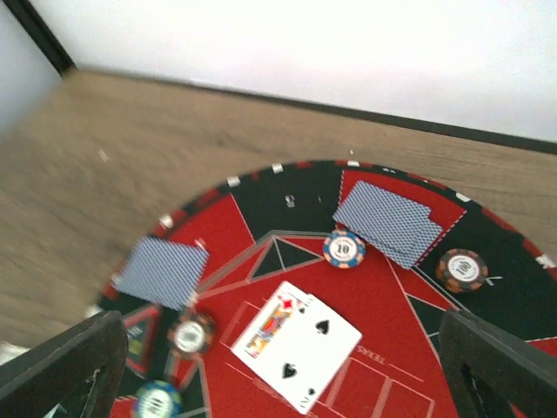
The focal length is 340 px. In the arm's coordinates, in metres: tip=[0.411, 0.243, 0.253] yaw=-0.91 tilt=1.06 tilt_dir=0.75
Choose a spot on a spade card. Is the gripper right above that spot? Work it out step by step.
Spade card: pixel (296, 343)
Where the gripper would land: (324, 408)
Offset right in the picture ~ -0.022 m
Offset up in the picture ~ 0.052 m
Picture right, in the arm's axes = (cos(yaw), sin(yaw)) = (cos(-0.91), sin(-0.91)) = (0.614, -0.790)
Picture up, in the arm's axes = (-sin(yaw), cos(yaw)) = (0.790, 0.614)
Move = offset right * picture right + offset up * picture up = -0.022 * (0.614, -0.790) + 0.052 * (0.790, 0.614) = (0.028, 0.049) m
New position = tip + move = (0.411, 0.243) + (0.028, 0.049) = (0.439, 0.292) m
Distance to move = sqrt(0.028**2 + 0.049**2) = 0.056 m
Lined up (within 0.02 m)? 0.056 >= 0.02, so no
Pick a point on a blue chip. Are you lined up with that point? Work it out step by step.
Blue chip: pixel (344, 250)
Where the gripper would land: (324, 408)
Offset right in the picture ~ 0.030 m
Offset up in the picture ~ 0.139 m
Picture right, in the arm's axes = (cos(yaw), sin(yaw)) = (cos(-0.91), sin(-0.91)) = (0.614, -0.790)
Picture up, in the arm's axes = (-sin(yaw), cos(yaw)) = (0.790, 0.614)
Move = offset right * picture right + offset up * picture up = 0.030 * (0.614, -0.790) + 0.139 * (0.790, 0.614) = (0.128, 0.062) m
New position = tip + move = (0.411, 0.243) + (0.128, 0.062) = (0.539, 0.305) m
Distance to move = sqrt(0.128**2 + 0.062**2) = 0.142 m
Lined up (within 0.02 m)? 0.142 >= 0.02, so no
